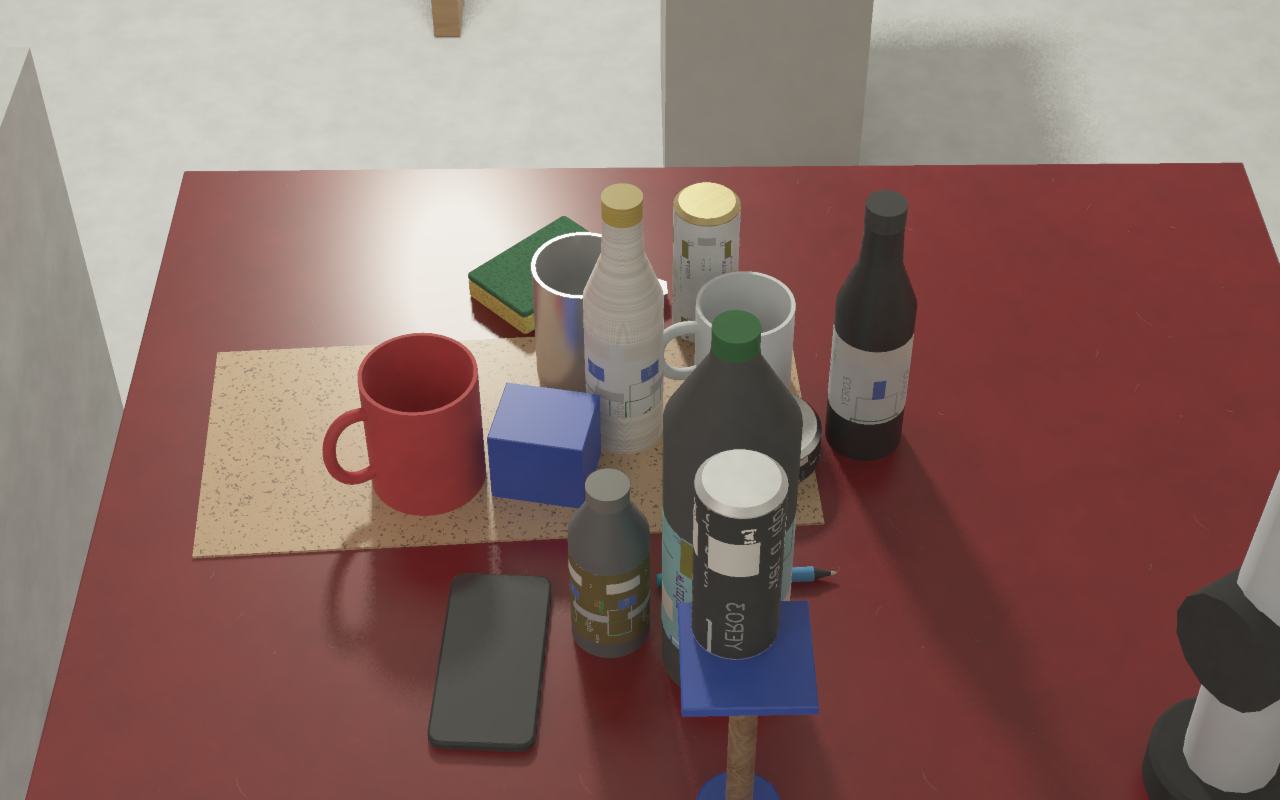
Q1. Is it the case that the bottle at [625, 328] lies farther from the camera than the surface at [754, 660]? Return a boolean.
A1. True

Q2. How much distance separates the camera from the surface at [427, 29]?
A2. 346 cm

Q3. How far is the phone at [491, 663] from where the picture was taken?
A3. 140 cm

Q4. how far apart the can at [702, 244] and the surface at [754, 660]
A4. 46 cm

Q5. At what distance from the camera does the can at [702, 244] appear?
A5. 156 cm

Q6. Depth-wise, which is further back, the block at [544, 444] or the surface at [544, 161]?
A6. The surface at [544, 161]

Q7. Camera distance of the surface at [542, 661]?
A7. 140 cm

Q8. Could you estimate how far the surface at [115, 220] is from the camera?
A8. 308 cm

